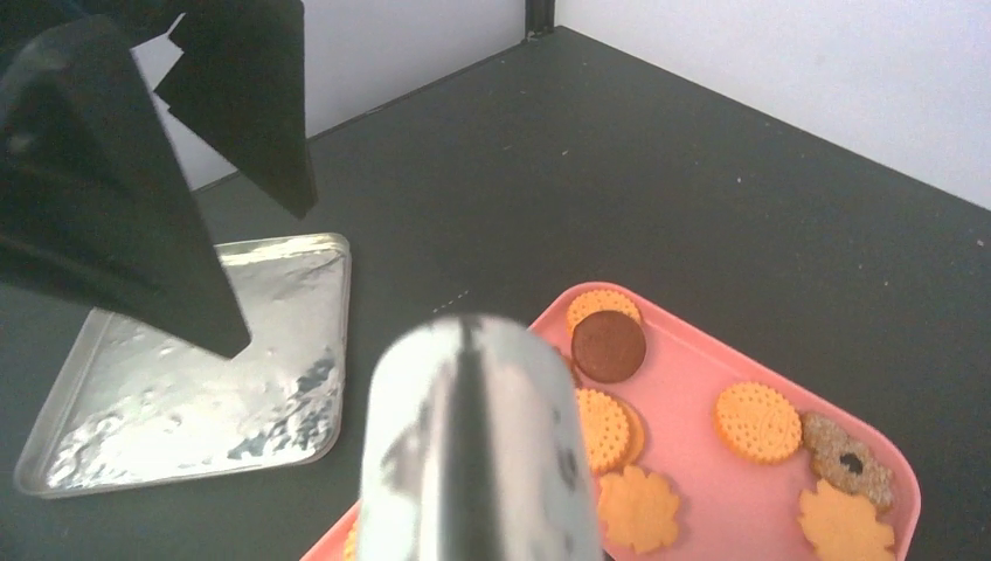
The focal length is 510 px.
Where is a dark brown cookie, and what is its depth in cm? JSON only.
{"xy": [607, 339], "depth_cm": 30.5}
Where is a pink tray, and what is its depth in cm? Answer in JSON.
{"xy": [737, 514], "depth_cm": 26.0}
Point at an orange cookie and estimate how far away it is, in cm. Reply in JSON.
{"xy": [759, 423], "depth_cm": 28.1}
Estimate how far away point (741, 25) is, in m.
0.497
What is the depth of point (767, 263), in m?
0.374
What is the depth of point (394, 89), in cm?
62.3
